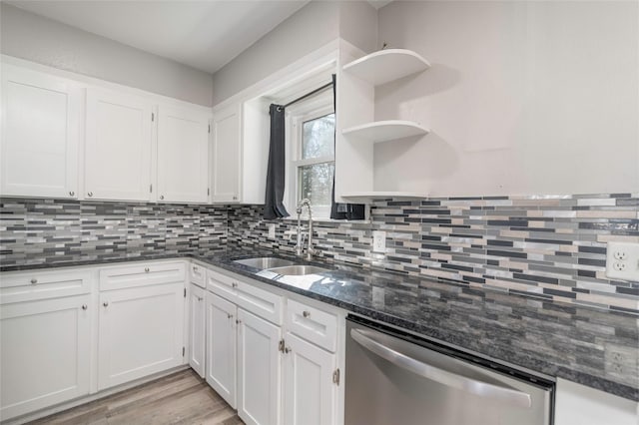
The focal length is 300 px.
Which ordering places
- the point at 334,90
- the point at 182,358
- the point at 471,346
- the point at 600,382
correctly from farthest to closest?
the point at 182,358
the point at 334,90
the point at 471,346
the point at 600,382

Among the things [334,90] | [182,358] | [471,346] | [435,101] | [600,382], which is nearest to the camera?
[600,382]

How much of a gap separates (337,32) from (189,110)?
1.60 m

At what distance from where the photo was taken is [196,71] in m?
2.75

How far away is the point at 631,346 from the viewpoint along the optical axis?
0.79 meters

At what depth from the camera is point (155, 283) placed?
2176 mm

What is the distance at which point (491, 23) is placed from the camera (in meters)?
1.36

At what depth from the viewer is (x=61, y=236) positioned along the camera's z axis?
2238 millimetres

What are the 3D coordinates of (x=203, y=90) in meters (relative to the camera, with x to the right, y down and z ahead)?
(-1.09, -1.14, 2.79)

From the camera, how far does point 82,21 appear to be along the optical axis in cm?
210

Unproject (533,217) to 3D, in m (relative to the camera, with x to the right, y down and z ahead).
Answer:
(0.87, 0.02, 1.22)

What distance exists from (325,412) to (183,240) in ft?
7.13

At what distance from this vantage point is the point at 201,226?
9.71 feet

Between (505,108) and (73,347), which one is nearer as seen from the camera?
(505,108)

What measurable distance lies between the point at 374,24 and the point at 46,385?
296 cm

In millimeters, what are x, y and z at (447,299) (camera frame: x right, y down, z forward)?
(501, 341, 1169)

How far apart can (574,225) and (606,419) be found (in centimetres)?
71

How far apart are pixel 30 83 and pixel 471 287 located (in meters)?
2.88

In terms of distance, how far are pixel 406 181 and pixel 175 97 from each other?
2171 mm

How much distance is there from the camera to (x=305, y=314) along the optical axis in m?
1.31

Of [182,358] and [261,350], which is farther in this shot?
[182,358]

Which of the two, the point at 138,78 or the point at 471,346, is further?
the point at 138,78

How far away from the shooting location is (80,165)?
2.12 m
